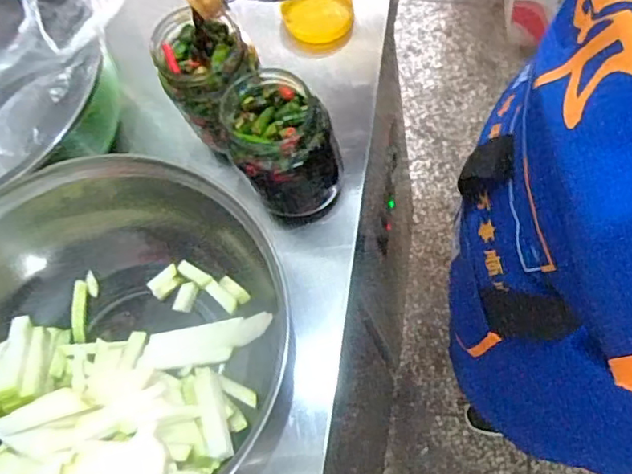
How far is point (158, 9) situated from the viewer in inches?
24.00

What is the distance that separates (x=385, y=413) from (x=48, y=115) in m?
0.915

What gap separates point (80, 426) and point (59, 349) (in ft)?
0.265

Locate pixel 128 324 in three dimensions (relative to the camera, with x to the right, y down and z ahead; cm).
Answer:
(-15.3, 7.5, 52.0)

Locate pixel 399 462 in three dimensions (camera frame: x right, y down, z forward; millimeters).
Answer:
(175, 472, 1163)

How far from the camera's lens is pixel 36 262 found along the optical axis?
1.595 ft

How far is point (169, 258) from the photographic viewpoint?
20.04 inches

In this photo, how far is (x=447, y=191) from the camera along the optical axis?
138.1 cm

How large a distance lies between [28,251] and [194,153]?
0.161 meters

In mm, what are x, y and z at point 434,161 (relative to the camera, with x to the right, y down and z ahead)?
(300, -192, 1423)

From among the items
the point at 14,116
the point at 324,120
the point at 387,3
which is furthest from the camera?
the point at 387,3

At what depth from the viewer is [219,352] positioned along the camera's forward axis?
475 millimetres

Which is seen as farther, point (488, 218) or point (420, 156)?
point (420, 156)

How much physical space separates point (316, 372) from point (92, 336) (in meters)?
0.184

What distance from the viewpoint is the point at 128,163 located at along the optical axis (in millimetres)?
470

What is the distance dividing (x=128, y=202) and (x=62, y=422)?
0.556 ft

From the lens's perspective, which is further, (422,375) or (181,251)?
(422,375)

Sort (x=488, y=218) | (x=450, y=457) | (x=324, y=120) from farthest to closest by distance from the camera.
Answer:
1. (x=450, y=457)
2. (x=324, y=120)
3. (x=488, y=218)

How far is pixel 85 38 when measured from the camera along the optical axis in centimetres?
48.7

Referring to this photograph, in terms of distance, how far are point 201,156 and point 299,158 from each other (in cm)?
16.0

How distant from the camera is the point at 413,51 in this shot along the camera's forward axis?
61.07 inches

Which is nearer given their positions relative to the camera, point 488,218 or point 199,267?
point 488,218

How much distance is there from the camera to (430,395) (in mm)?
1206
